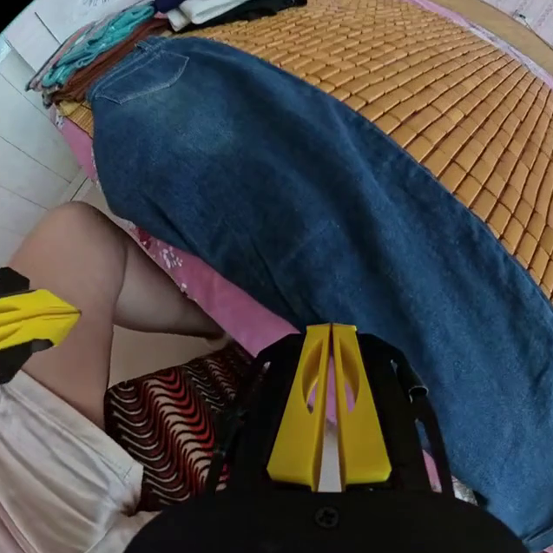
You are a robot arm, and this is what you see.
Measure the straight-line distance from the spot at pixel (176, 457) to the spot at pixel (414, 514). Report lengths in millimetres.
274 mm
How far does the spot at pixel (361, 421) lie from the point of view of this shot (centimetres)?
6.1 cm
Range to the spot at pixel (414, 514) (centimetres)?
2.9 cm
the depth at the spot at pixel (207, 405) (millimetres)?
297 mm
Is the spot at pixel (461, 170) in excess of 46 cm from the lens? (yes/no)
No
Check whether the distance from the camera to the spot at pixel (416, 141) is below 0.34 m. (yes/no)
Yes
